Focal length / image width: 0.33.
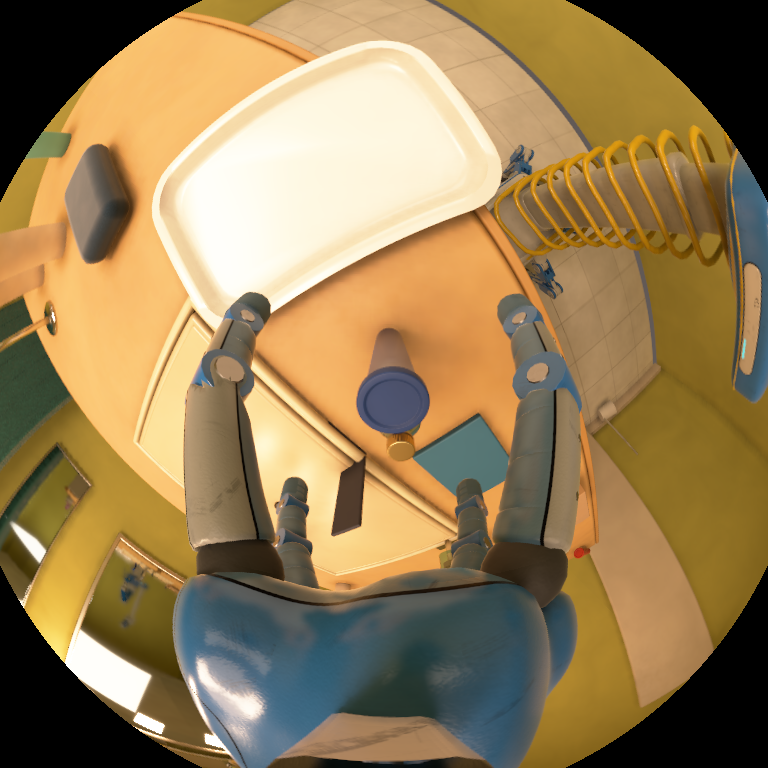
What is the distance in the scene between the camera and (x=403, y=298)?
0.894 feet

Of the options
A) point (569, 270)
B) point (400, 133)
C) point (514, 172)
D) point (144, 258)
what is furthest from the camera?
point (569, 270)

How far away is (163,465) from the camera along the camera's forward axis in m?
0.399

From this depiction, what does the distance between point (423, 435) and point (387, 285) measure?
21.4cm

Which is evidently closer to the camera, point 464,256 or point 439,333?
point 464,256

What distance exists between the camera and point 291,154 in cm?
18.4

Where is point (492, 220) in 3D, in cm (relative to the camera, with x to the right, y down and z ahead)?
(12.0, -18.2, 22.6)

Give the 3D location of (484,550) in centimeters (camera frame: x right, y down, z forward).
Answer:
(4.9, 8.2, 10.1)

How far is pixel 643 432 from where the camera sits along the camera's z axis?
113.4cm

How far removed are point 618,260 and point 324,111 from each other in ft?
5.762

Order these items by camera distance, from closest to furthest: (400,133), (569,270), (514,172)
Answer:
1. (400,133)
2. (514,172)
3. (569,270)

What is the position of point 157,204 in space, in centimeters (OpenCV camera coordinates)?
(-28.0, -22.2, 16.9)

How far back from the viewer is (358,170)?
19.8 centimetres

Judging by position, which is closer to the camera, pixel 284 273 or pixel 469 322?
pixel 284 273

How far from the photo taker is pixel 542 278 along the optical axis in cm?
86.6

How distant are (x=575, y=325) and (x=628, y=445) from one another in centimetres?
90.5

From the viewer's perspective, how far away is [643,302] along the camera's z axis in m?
1.058

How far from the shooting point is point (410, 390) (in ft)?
0.554

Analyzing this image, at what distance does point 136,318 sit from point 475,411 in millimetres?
554

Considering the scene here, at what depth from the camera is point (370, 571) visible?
62.5 cm

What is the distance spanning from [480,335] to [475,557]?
0.253 metres

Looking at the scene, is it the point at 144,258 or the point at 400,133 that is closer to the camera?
the point at 400,133

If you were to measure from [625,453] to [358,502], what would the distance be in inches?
77.40
